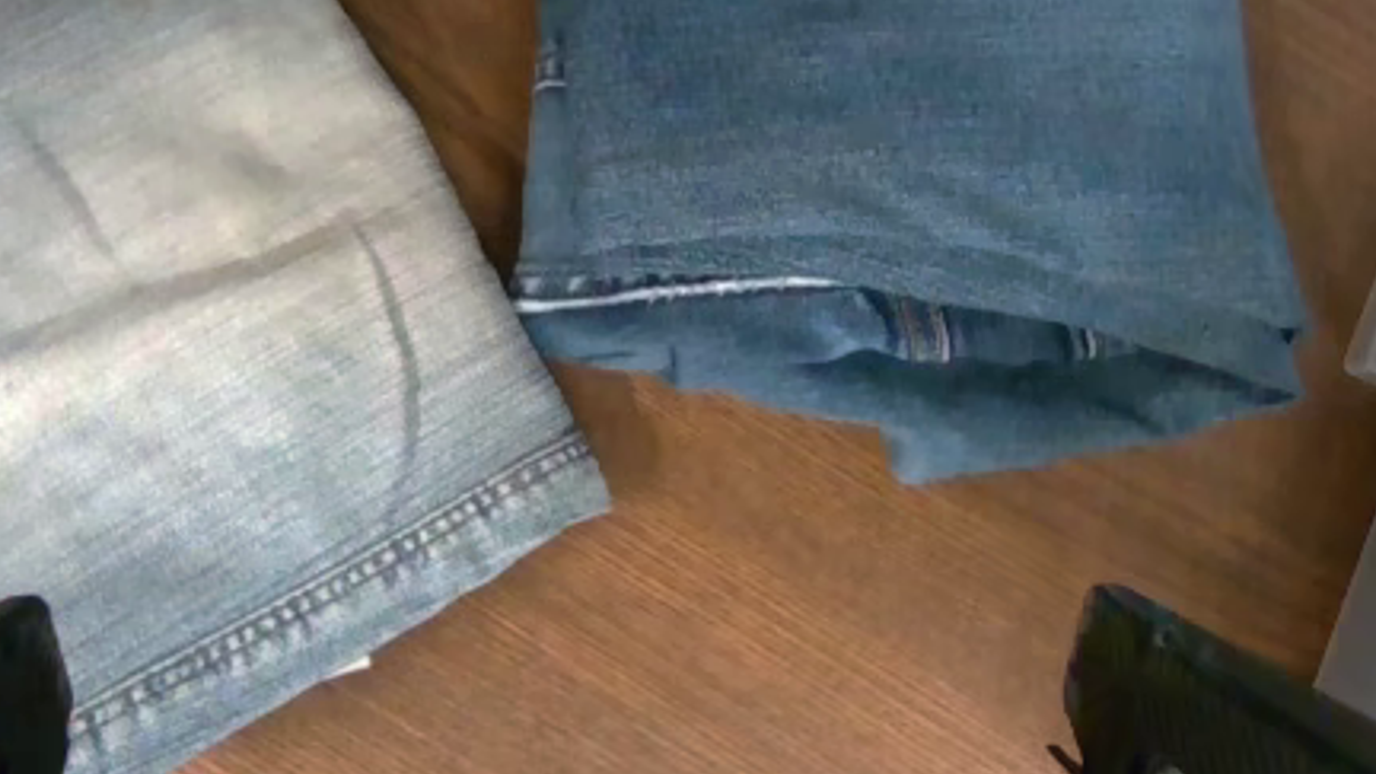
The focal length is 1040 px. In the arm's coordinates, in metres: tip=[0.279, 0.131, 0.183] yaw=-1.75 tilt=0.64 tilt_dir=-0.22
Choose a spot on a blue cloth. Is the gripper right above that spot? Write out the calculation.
Blue cloth: at (903, 215)
Going straight down, the gripper lands at: (552, 540)
Offset right in the image ~ 0.080 m
Offset up in the image ~ 0.076 m
Image right, in the arm's axes = (cos(yaw), sin(yaw)) = (cos(-1.75), sin(-1.75)) = (-0.178, -0.984)
Image up, in the arm's axes = (-sin(yaw), cos(yaw)) = (0.984, -0.178)
Move = offset right * image right + offset up * image up = 0.080 * (-0.178, -0.984) + 0.076 * (0.984, -0.178) = (0.061, -0.092) m
Goal = tip + move = (0.279, 0.131) + (0.061, -0.092) = (0.340, 0.039) m
Length of the move = sqrt(0.061**2 + (-0.092)**2) = 0.110 m
Lined up (within 0.02 m)? 0.110 >= 0.02, so no
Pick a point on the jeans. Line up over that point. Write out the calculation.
Jeans: at (173, 396)
Going straight down, the gripper lands at: (552, 540)
Offset right in the image ~ -0.092 m
Offset up in the image ~ 0.034 m
Image right, in the arm's axes = (cos(yaw), sin(yaw)) = (cos(-1.75), sin(-1.75)) = (-0.178, -0.984)
Image up, in the arm's axes = (-sin(yaw), cos(yaw)) = (0.984, -0.178)
Move = offset right * image right + offset up * image up = -0.092 * (-0.178, -0.984) + 0.034 * (0.984, -0.178) = (0.050, 0.084) m
Goal = tip + move = (0.279, 0.131) + (0.050, 0.084) = (0.329, 0.215) m
Length of the move = sqrt(0.050**2 + 0.084**2) = 0.098 m
Lined up before moving (within 0.02 m)? 0.098 >= 0.02, so no
